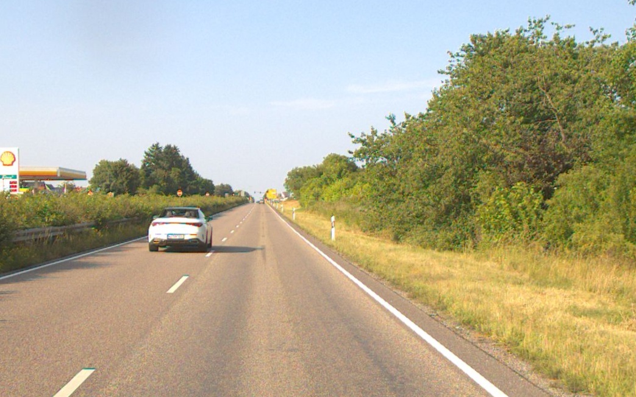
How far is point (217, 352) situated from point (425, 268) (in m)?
13.5

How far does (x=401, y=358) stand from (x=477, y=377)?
48.4 inches

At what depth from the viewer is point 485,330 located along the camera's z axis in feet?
40.7

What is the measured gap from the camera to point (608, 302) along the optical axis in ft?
59.6

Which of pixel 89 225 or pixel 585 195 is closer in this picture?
pixel 585 195

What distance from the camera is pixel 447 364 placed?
9.66 m

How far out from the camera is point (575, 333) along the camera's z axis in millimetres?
11838

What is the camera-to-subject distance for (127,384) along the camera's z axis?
331 inches

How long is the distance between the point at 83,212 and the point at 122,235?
3.47 metres

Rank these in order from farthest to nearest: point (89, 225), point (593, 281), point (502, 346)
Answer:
point (89, 225), point (593, 281), point (502, 346)

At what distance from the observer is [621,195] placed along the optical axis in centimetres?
2870

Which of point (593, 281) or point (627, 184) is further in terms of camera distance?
point (627, 184)

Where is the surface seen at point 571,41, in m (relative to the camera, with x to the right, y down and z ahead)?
(11.51, -6.80, 45.31)

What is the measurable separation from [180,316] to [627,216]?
60.8 ft

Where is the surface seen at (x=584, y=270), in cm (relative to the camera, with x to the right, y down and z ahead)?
(667, 173, 2492)

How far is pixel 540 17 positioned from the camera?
54.0 meters

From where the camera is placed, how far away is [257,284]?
18.9 metres

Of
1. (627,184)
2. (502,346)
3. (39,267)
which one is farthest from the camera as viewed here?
(627,184)

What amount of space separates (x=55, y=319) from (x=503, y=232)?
2117cm

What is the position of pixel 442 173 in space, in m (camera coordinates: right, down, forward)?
(5.61, -1.06, 44.74)

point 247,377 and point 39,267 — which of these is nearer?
point 247,377

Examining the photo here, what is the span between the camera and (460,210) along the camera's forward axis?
44.0m

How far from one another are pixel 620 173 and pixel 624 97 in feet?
33.6
